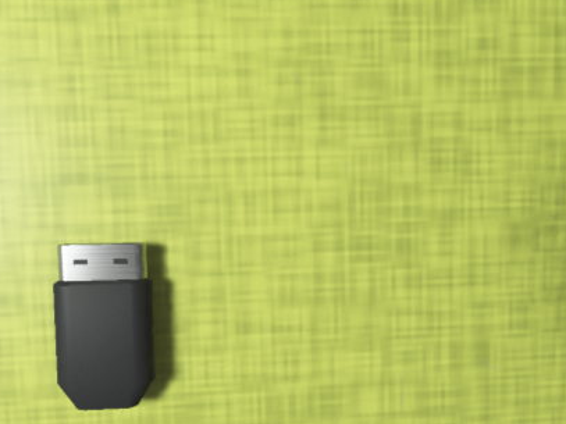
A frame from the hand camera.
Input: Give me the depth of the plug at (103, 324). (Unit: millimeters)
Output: 107 millimeters
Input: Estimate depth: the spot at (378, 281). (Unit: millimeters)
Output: 127 millimeters
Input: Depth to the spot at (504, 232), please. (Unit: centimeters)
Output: 13 centimeters
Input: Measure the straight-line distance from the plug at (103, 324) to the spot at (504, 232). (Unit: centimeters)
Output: 10 centimeters
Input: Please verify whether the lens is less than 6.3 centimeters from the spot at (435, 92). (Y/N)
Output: N
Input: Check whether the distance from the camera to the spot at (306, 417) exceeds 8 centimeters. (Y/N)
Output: Y
